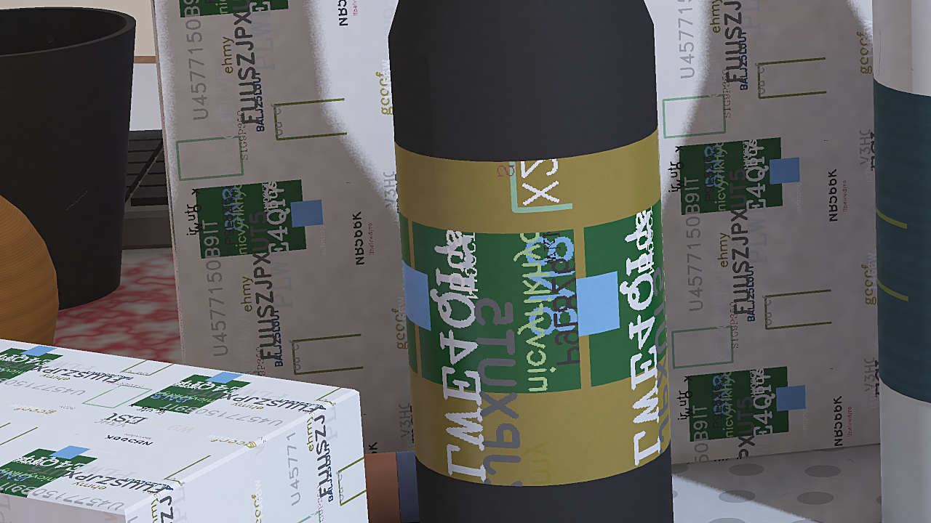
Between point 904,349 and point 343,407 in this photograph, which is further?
point 904,349

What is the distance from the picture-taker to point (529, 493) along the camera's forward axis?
2.086 feet

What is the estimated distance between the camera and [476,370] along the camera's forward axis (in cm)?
63.1

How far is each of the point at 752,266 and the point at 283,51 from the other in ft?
0.45

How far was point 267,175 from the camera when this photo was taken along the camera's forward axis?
0.72 m

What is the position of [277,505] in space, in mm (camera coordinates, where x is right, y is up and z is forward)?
(-40, -52, 601)

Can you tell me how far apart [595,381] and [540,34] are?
8.0 cm

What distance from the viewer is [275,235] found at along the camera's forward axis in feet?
2.39

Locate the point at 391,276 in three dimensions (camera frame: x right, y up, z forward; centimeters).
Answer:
(-1.9, -0.4, 73.5)

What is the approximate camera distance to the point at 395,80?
63.1 cm

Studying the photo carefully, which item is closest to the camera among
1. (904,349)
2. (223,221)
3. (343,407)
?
(343,407)

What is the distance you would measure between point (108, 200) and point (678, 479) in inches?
10.74

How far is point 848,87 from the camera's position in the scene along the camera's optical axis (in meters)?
0.74

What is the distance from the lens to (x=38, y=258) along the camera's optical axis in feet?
2.67

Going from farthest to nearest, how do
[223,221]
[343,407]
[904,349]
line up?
[223,221]
[904,349]
[343,407]

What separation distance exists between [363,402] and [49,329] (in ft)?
0.40

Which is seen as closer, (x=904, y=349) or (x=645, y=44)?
(x=645, y=44)

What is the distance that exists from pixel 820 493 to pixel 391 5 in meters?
0.17

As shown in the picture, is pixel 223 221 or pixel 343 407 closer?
pixel 343 407

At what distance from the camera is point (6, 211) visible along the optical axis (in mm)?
814

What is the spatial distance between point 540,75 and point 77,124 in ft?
1.12

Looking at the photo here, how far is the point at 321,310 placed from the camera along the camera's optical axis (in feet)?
2.41

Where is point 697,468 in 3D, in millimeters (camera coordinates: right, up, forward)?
(62, -55, 757)
